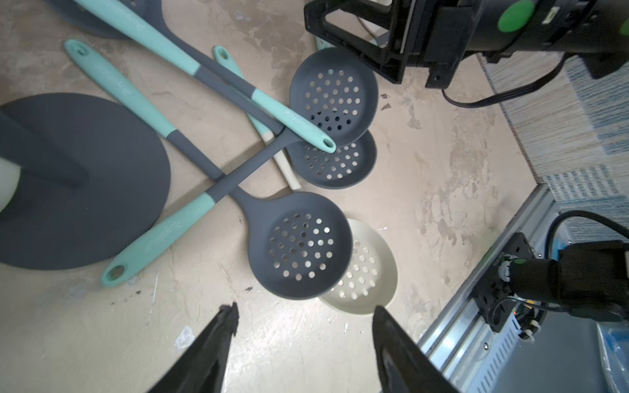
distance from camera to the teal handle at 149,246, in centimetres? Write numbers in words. Eighteen centimetres
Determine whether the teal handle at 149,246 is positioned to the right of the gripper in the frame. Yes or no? No
